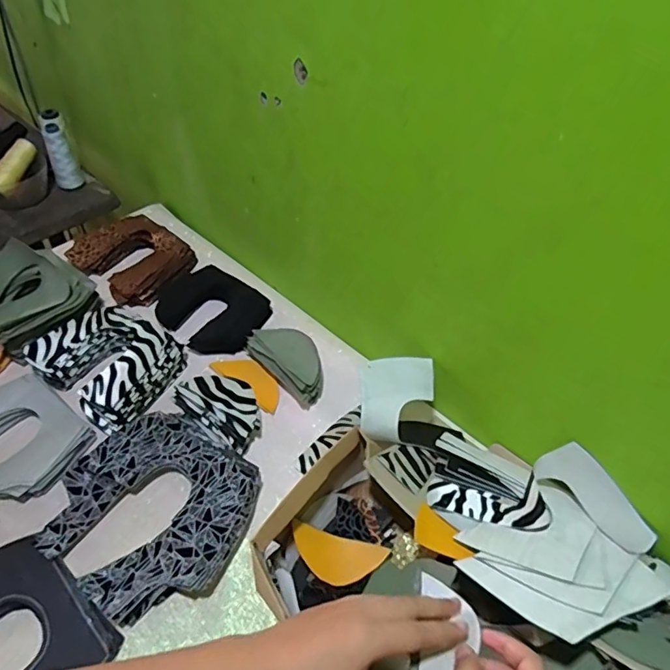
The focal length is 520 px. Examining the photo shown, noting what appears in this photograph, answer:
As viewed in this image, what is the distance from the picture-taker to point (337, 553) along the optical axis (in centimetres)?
50.5

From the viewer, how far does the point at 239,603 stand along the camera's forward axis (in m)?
0.51

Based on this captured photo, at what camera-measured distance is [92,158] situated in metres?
1.06

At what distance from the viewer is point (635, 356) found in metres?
0.45

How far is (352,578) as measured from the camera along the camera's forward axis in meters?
0.50

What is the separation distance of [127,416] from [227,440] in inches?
4.80

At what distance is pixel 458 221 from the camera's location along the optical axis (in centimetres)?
51.9

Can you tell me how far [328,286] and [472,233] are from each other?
247 mm

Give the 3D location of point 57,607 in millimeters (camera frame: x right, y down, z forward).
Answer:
(-263, 258, 493)

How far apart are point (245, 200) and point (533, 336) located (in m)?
0.44

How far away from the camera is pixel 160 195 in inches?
37.73

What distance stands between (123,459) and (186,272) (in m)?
0.33

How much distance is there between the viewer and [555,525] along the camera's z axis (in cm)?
50.2

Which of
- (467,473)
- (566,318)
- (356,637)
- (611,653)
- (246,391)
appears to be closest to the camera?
(356,637)

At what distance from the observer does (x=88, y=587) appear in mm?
504

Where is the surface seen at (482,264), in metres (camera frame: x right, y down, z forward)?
(0.150, -0.071, 0.527)

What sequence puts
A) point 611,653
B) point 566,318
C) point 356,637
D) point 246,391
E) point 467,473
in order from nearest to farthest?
point 356,637
point 611,653
point 566,318
point 467,473
point 246,391

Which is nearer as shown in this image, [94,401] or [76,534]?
[76,534]

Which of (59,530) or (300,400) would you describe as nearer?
(59,530)

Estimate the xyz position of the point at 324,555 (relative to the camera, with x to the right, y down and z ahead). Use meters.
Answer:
(-0.010, 0.212, 0.500)

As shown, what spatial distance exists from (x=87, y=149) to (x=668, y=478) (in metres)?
1.11

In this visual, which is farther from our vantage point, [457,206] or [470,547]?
[457,206]

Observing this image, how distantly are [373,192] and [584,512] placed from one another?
15.67 inches
